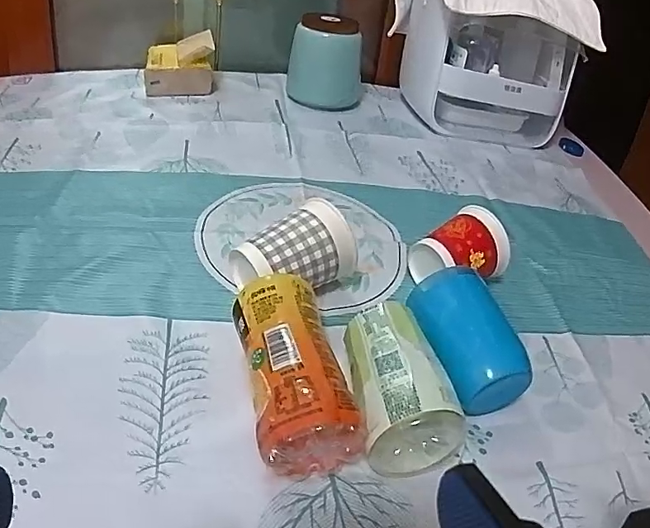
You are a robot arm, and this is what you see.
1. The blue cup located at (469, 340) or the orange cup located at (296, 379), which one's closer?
the orange cup
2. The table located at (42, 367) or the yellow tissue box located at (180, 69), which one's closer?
the table
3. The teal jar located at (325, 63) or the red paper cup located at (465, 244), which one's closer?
the red paper cup
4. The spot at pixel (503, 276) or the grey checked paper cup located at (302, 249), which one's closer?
the grey checked paper cup located at (302, 249)
